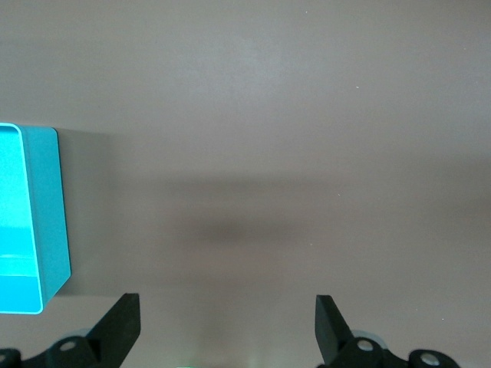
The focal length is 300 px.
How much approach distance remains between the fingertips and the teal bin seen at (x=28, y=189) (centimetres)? About 29.6 cm.
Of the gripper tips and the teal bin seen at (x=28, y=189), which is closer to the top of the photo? The teal bin seen at (x=28, y=189).
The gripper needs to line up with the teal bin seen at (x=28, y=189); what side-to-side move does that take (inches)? Left 13.0 in.
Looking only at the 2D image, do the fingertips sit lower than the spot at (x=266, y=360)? No.
